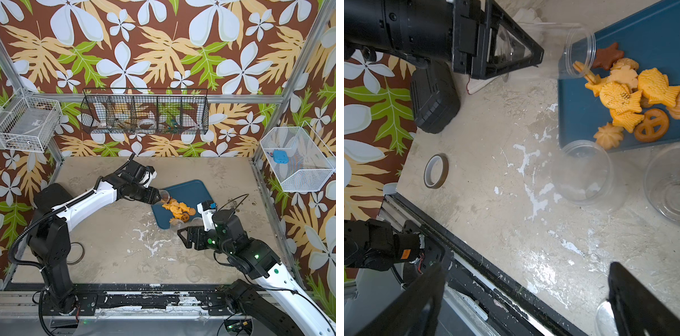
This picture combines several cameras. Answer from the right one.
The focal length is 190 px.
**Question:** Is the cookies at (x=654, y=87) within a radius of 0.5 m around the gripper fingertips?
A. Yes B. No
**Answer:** A

